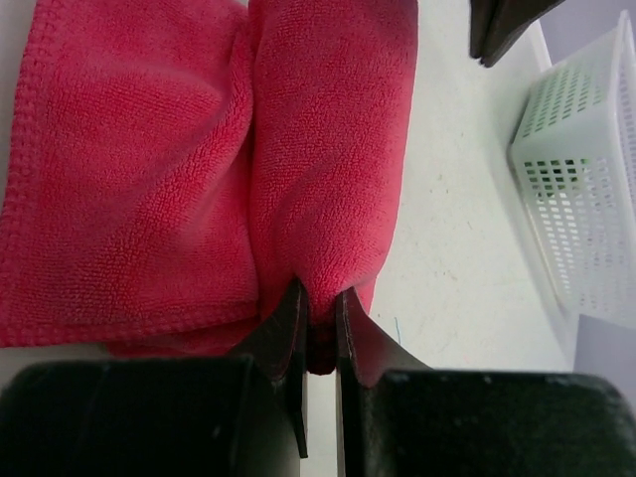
Measure the basket @ <581, 199> to the pink-red towel @ <198, 179>, straight line. Roughly is fine. Answer: 40 cm.
Measure the spot at pixel <412, 229> to the spot at pixel <604, 27>, straight line. Roughly is fine. Answer: 53 cm.
Measure the spot at pixel <273, 122> to the spot at pixel <380, 248>, straight line. Roughly is fine. Answer: 6 cm.
Measure the spot at pixel <134, 69> to the spot at pixel <479, 336>, straight line. Roughly is fine. Answer: 33 cm.
Distance of the pink-red towel @ <198, 179> from the lens? Roughly is fine. Answer: 14 cm.
